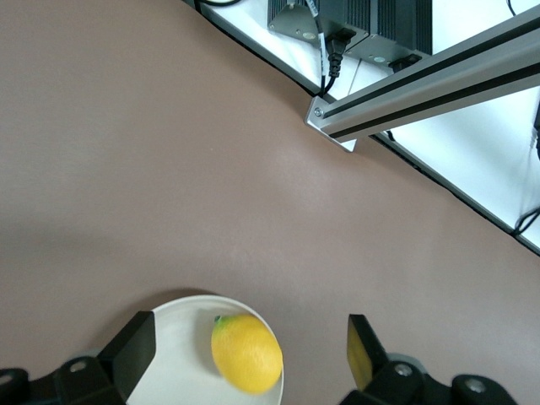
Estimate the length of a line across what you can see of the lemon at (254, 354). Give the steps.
True span ≈ 6.8 cm
Edge pixels: (213, 354), (282, 354)
Span in the image = 282 - 213 = 69 px
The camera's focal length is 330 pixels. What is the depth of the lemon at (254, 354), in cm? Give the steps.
Depth = focal length × true span / span in the image = 330 × 6.8 / 69 = 32.5 cm
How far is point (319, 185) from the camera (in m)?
0.42
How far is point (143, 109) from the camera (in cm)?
32.4
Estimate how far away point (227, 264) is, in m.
0.36
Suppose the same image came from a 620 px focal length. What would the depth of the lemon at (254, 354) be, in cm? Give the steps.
Depth = focal length × true span / span in the image = 620 × 6.8 / 69 = 61.1 cm
